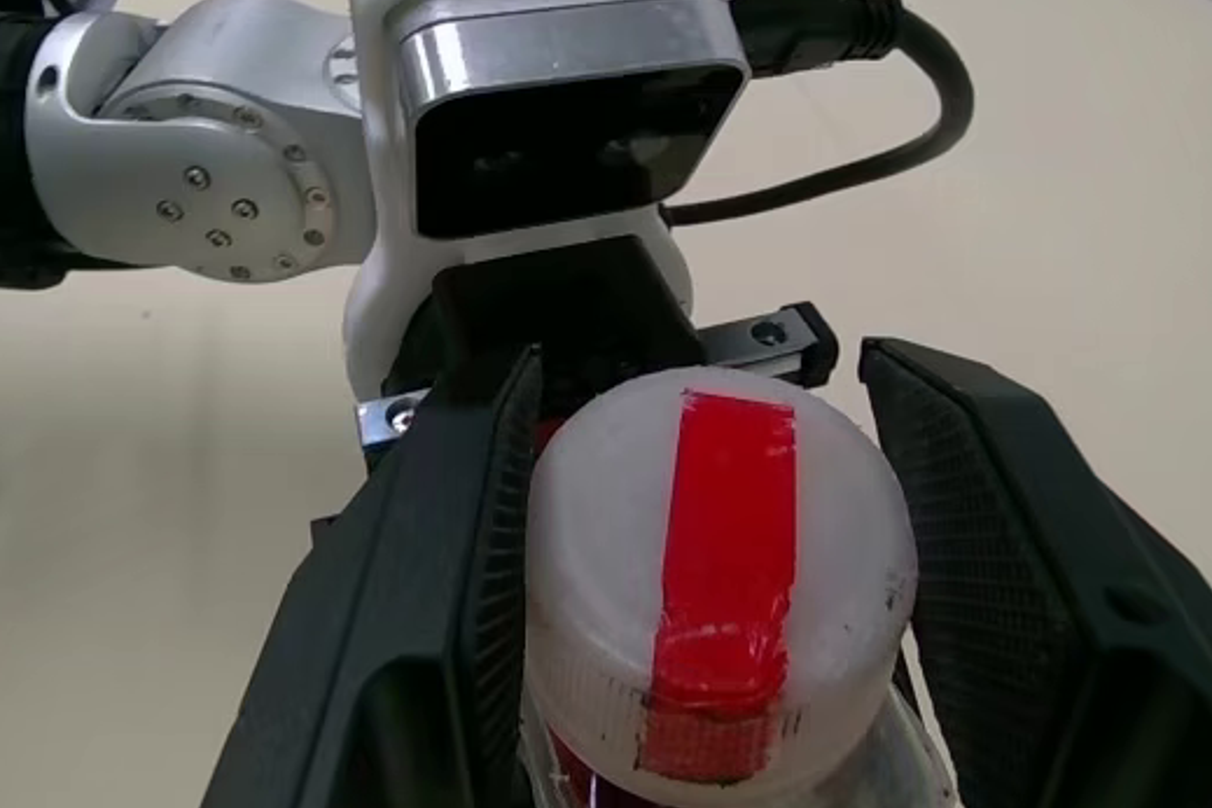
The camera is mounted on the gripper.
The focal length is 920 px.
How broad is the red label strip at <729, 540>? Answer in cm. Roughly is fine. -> 1
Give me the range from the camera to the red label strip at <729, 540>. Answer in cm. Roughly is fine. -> 8
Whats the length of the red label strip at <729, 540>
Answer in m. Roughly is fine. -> 0.03
